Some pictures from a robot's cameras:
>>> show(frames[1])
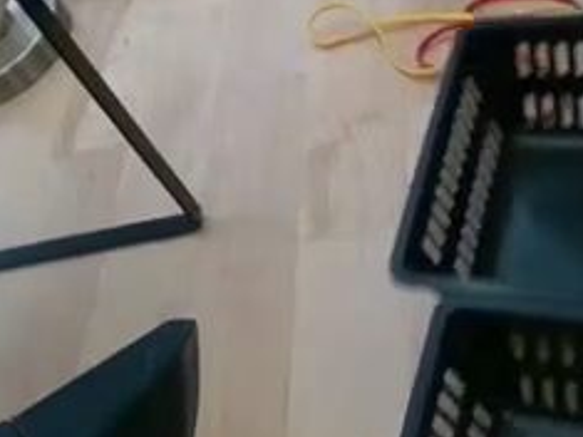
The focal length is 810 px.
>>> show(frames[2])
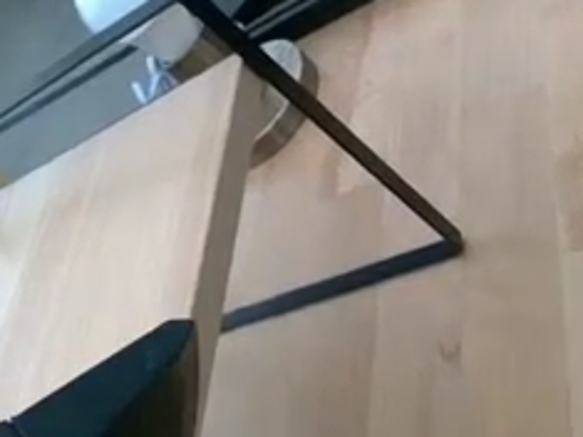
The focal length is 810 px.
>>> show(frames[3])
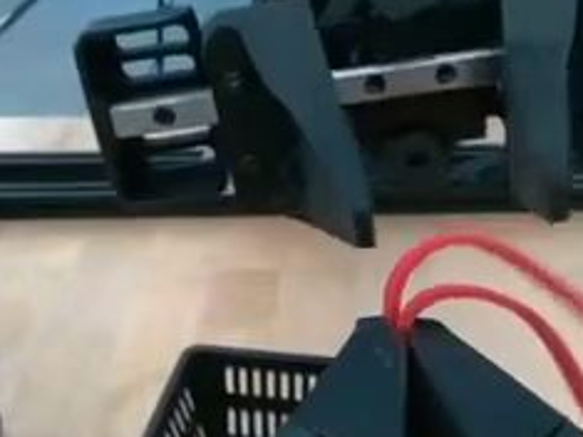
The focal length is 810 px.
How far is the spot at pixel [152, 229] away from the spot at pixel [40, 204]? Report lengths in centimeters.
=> 9.0 cm
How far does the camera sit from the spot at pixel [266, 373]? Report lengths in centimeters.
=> 39.1 cm
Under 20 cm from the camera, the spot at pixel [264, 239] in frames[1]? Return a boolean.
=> False
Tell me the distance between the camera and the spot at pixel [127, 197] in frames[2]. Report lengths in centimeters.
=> 29.2 cm
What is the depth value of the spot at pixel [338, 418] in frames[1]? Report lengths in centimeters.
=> 28.2 cm
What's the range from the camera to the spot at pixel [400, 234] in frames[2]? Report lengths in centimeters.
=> 40.4 cm
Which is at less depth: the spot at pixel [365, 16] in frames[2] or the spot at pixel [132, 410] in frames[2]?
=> The spot at pixel [132, 410] in frames[2]
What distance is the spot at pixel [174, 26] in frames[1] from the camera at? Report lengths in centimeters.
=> 45.2 cm
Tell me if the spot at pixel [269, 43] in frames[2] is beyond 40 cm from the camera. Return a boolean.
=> True
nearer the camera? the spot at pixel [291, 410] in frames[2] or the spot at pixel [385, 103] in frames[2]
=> The spot at pixel [291, 410] in frames[2]
